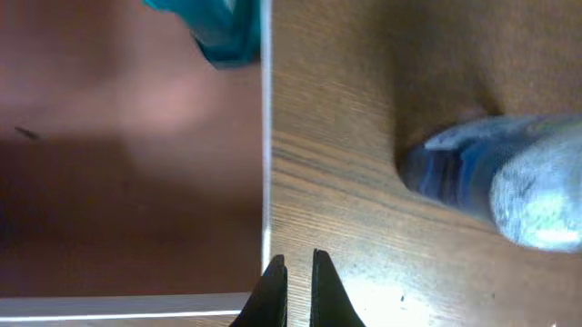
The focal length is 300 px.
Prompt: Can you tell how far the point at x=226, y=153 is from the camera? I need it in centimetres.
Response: 20.1 centimeters

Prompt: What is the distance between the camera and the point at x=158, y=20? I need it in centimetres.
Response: 18.9 centimeters

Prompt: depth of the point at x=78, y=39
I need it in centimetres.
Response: 18.9 centimeters

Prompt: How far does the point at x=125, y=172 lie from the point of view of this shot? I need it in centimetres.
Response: 20.0 centimeters

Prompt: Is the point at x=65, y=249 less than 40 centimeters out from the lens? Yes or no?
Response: yes

